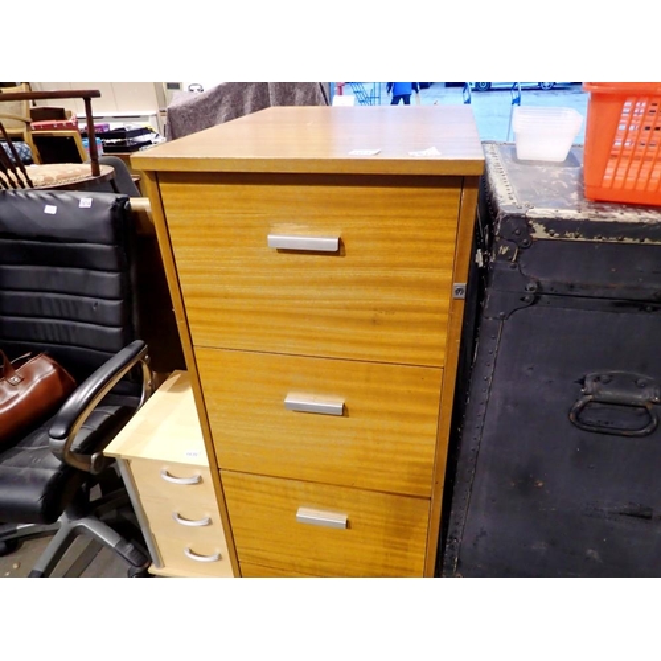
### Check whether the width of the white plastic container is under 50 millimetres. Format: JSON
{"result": false}

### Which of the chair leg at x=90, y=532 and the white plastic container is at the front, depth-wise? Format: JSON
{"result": "white plastic container"}

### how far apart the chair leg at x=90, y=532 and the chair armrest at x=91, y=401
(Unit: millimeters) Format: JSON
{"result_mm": 441}

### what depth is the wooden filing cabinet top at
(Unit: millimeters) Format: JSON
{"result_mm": 855}

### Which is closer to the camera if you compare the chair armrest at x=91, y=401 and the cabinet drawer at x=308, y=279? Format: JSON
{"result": "cabinet drawer"}

